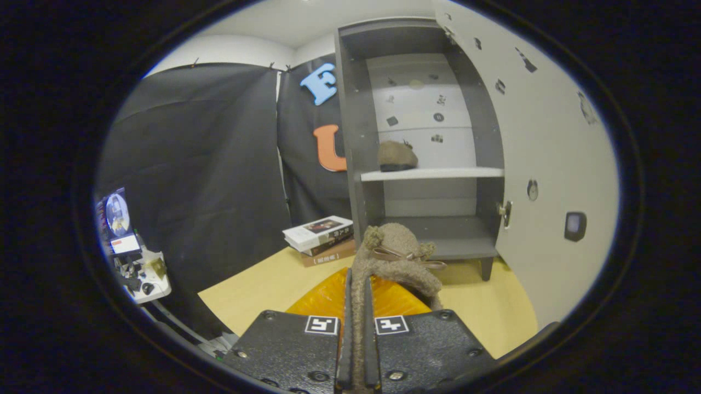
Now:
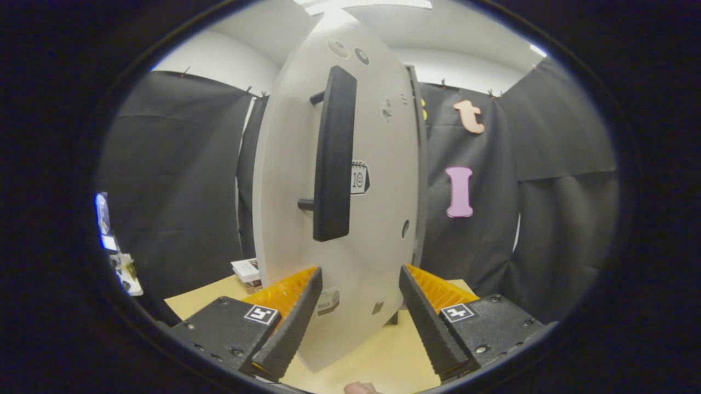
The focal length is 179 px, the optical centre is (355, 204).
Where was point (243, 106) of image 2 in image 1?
[271, 80]
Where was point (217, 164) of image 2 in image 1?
[254, 135]
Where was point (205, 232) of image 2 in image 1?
[249, 207]
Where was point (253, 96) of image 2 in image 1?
[277, 71]
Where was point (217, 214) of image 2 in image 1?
[261, 185]
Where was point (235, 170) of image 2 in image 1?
[275, 139]
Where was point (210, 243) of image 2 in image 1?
[255, 218]
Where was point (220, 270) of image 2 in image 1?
[268, 246]
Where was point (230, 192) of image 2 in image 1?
[273, 161]
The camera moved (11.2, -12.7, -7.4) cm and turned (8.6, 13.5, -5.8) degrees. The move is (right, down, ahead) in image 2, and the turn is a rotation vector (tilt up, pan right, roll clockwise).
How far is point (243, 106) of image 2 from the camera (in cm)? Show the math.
In image 1: (271, 80)
Lens distortion: too large to triangulate
Depth by eye ≈ 92.4 cm
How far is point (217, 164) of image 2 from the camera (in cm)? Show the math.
In image 1: (254, 135)
Lens distortion: too large to triangulate
Depth by eye ≈ 84.1 cm
